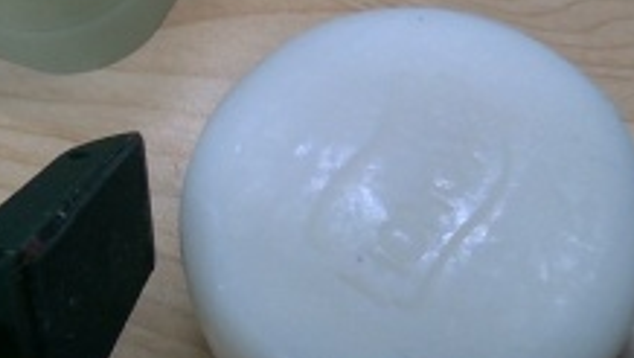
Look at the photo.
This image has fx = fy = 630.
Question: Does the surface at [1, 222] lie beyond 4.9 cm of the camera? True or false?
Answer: true

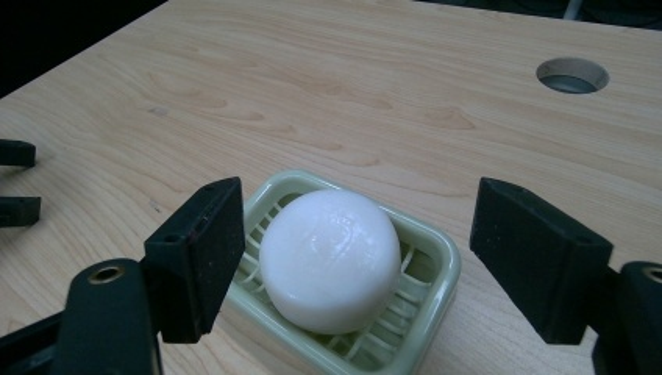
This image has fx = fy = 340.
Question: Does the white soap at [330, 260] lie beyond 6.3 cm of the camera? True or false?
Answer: true

